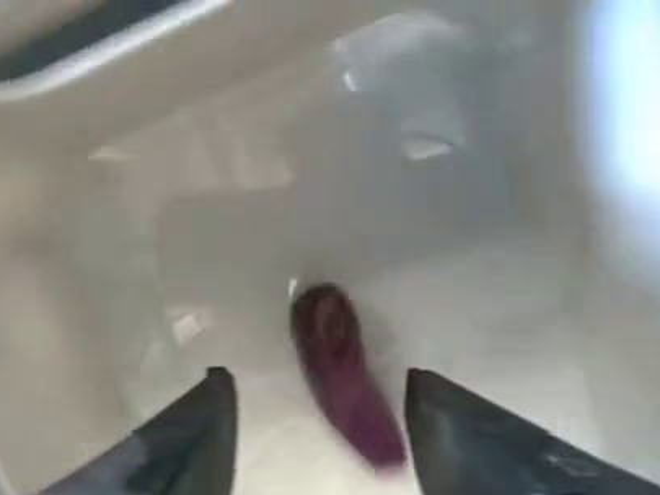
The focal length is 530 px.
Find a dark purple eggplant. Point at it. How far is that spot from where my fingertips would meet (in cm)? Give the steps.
Where the fingertips would meet: pixel (323, 390), depth ≈ 11.0 cm
Dark purple eggplant: pixel (339, 388), depth ≈ 16.3 cm
Forward = object depth − fingertip depth = 16.3 − 11.0 = 5.3 cm
Right of the fingertips ≈ 1.0 cm
Down from the fingertips ≈ 0.9 cm
Distance = √(forward² + right² + down²) = √(5.3² + 1.0² + 0.9²) = 5.5 cm
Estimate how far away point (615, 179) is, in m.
0.142
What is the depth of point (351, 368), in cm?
16.2
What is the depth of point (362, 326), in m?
0.161
